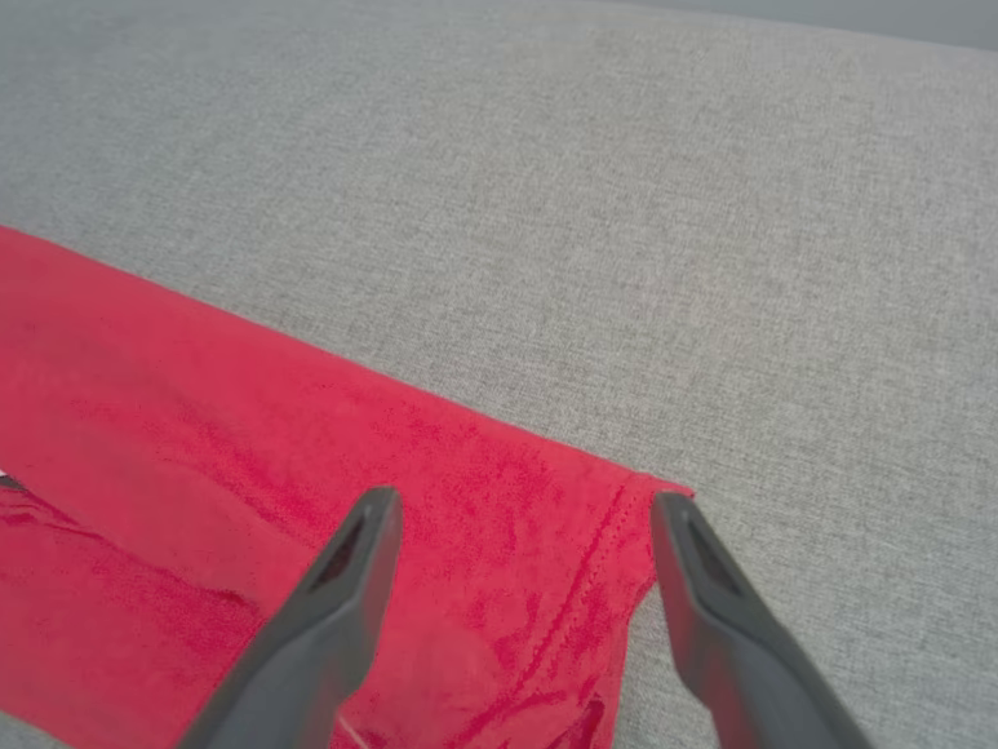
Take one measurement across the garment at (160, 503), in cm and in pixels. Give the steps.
Actual span: about 14.5 cm
Opposite edges: (65, 740), (235, 318)
Span in pixels = sqrt((235 - 65)^2 + (740 - 318)^2) = 455 px
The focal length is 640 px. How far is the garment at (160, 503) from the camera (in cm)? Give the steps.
Depth = focal length * actual span / span in pixels = 640 * 14.5 / 455 = 20.4 cm
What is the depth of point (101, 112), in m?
0.315
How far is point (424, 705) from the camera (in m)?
0.167
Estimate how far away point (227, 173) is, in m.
0.278
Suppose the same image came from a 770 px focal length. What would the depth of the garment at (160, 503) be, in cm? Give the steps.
Depth = focal length * actual span / span in pixels = 770 * 14.5 / 455 = 24.5 cm
